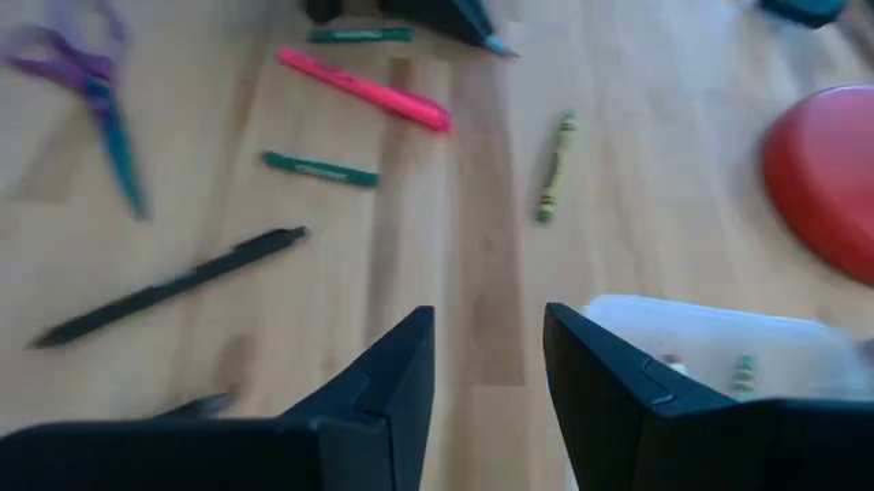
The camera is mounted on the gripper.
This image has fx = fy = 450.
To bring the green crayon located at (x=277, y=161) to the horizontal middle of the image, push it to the right.
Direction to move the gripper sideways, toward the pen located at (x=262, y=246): left.
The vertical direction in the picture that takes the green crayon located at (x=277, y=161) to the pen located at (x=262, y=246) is down.
